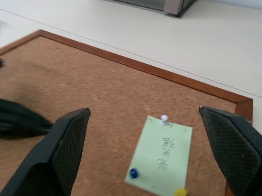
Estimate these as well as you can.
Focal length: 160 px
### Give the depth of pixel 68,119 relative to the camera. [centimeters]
7.7 centimetres.

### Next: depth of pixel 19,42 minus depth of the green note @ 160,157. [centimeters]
Looks like 13.8 centimetres.

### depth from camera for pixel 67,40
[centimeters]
Pixel 67,40 sits about 29.6 centimetres away.

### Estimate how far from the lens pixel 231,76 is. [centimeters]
Roughly 25.3 centimetres.

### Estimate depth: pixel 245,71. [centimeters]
Maybe 26.3 centimetres.

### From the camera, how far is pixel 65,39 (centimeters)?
29.7 centimetres or so.

